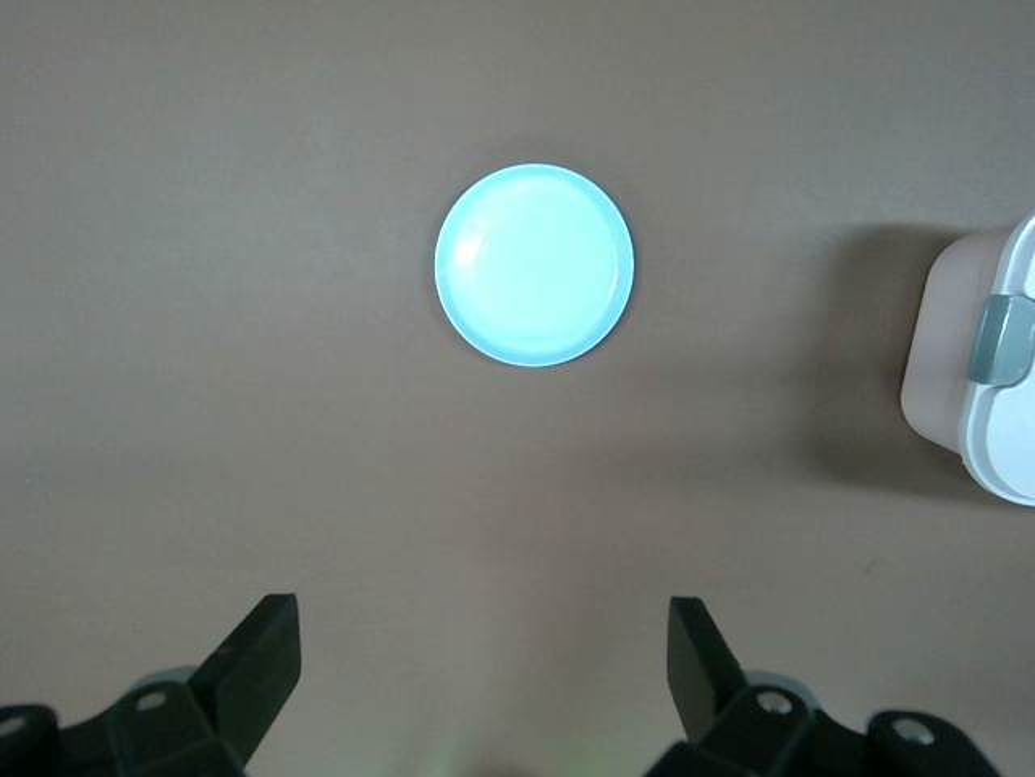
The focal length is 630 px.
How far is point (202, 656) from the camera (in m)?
0.673
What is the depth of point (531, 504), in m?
0.637
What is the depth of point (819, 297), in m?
0.598
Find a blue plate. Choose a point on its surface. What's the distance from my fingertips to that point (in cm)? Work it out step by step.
Where the fingertips would meet: at (483, 632), depth ≈ 16.4 cm
Blue plate: at (534, 251), depth ≈ 58.9 cm
Forward = object depth − fingertip depth = 58.9 − 16.4 = 42.5 cm
Right of the fingertips ≈ 2.1 cm
Down from the fingertips ≈ -19.7 cm
Distance = √(forward² + right² + down²) = √(42.5² + 2.1² + (-19.7)²) = 46.9 cm
